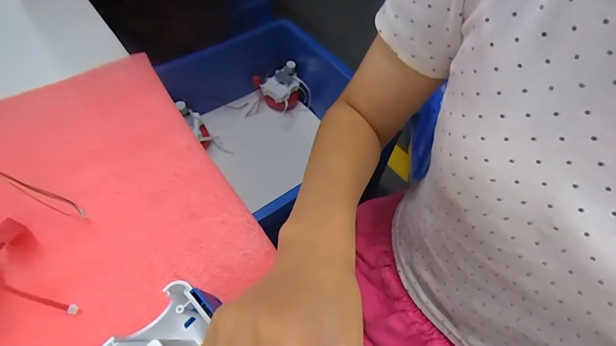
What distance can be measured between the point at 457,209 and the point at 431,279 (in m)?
0.106

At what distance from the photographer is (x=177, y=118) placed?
0.362 metres

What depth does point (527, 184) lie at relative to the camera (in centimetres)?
18.7

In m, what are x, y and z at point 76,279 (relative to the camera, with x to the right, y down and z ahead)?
(-0.180, 0.083, 0.258)

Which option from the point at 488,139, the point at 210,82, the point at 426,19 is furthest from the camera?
the point at 210,82

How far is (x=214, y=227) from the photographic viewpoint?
289 mm

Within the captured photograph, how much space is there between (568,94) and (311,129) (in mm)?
697

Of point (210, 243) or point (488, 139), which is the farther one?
point (210, 243)

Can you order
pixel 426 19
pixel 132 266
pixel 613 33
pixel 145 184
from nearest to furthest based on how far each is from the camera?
pixel 613 33
pixel 426 19
pixel 132 266
pixel 145 184

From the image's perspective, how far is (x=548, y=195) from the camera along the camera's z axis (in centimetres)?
18.1

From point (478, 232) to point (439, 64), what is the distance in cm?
12.6

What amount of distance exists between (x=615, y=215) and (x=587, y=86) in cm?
6.4

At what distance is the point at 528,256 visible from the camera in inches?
7.88

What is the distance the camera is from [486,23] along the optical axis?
0.181 m

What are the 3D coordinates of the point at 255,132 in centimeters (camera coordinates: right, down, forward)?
(-13.0, -9.9, 81.3)

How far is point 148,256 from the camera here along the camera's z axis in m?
0.274

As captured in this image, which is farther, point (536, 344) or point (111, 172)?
point (111, 172)

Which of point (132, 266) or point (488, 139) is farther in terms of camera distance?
point (132, 266)

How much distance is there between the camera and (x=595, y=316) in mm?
180

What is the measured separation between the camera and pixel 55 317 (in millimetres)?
242

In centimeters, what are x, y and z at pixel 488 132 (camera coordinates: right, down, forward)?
(10.6, -2.4, 19.4)

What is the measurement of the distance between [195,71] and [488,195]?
2.188 ft

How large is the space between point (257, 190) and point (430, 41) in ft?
1.987
